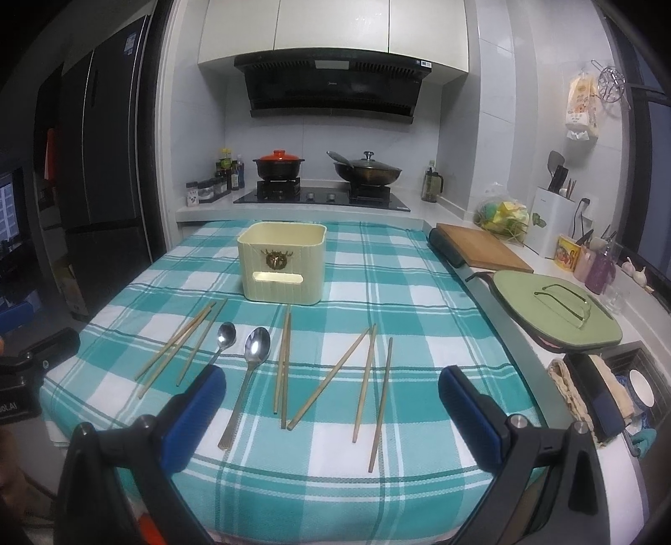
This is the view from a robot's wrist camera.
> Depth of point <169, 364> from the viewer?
Approx. 33.4 centimetres
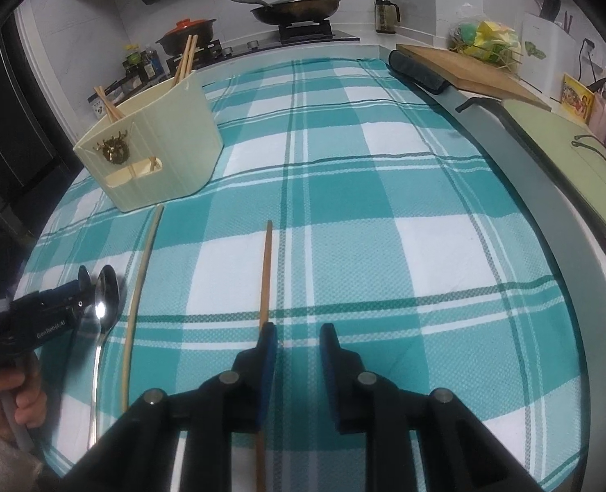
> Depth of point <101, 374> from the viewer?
Approx. 15.3 centimetres
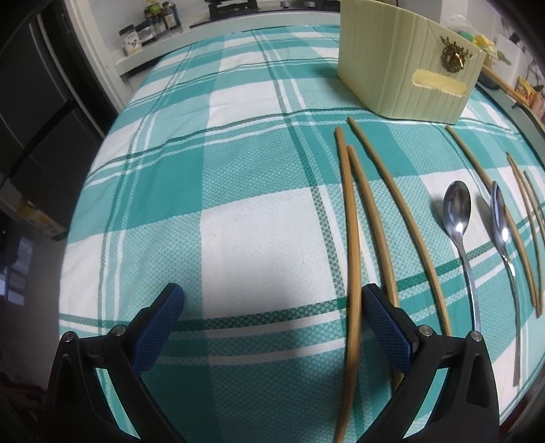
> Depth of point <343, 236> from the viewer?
Approx. 12.5 centimetres
